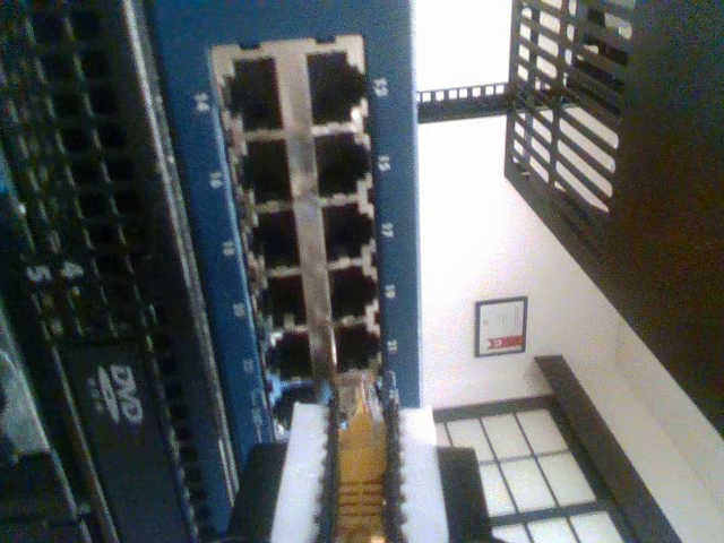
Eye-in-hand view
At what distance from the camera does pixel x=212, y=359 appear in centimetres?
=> 14.2 cm
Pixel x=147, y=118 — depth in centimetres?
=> 11.0 cm
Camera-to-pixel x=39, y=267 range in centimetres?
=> 11.8 cm
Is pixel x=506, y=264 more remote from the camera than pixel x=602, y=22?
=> Yes
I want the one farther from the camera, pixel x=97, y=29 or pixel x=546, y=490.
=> Pixel x=546, y=490
